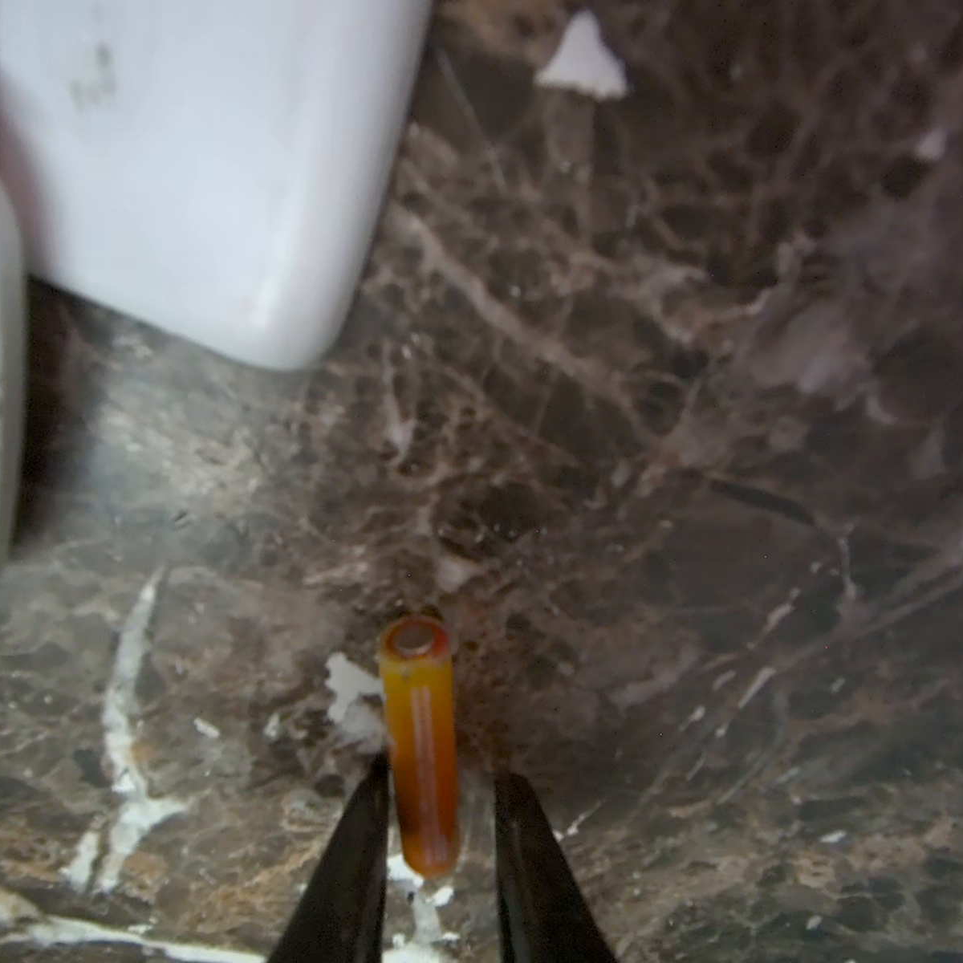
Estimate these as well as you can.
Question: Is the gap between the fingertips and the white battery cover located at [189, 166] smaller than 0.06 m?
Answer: No

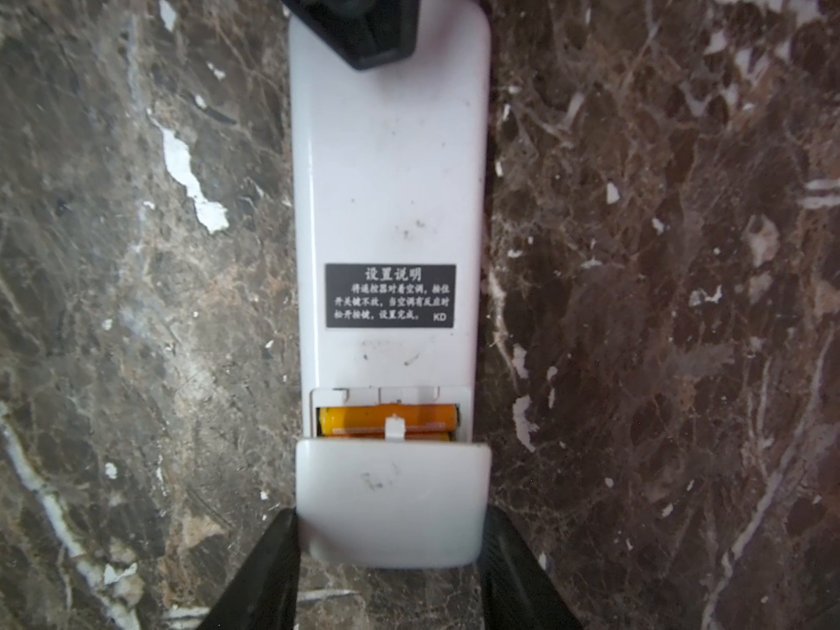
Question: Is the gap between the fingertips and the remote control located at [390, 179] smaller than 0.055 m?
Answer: No

